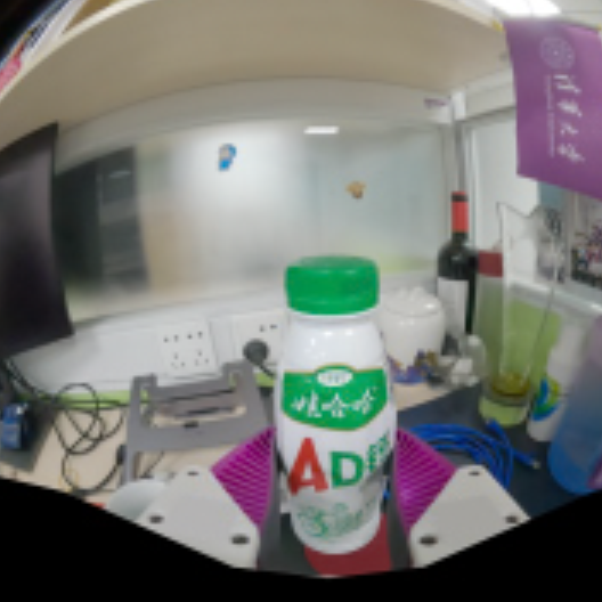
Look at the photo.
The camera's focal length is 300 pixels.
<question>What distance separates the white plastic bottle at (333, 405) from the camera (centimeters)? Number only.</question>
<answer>9.6</answer>
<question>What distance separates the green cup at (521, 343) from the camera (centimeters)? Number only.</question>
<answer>29.9</answer>
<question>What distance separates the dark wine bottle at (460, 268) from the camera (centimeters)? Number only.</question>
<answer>40.6</answer>
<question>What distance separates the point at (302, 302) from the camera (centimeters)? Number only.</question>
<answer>9.8</answer>
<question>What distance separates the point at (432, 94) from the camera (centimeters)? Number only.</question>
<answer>38.9</answer>
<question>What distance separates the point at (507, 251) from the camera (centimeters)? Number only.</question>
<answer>29.2</answer>
